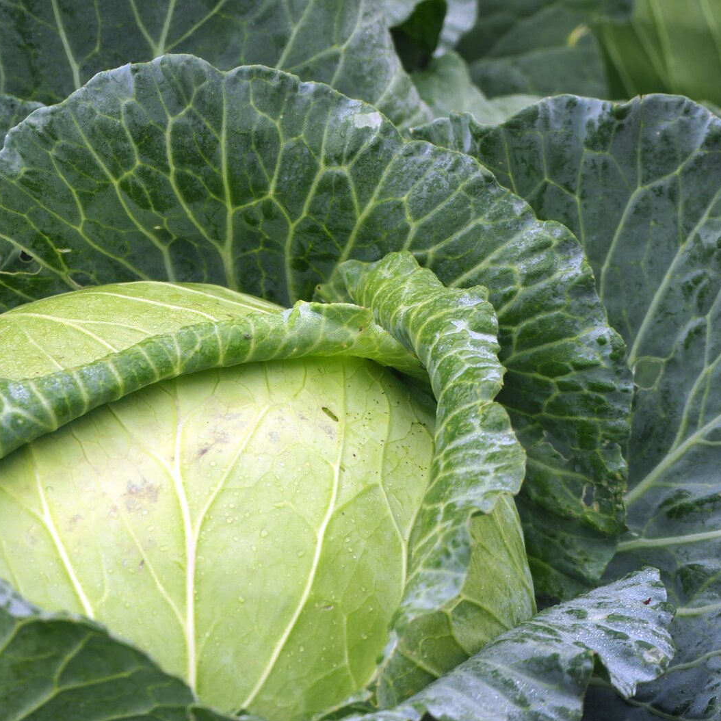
How far is the cabbage from me, looking through this camera (m)?
Answer:
0.384 m
Q: distance between the cabbage at [211, 504] and the dark green outer leaf at [289, 235] (m)?
Answer:
0.115 m
What is the distance between the camera and the dark green outer leaf at [289, 235] (m)?
Answer:
0.465 m
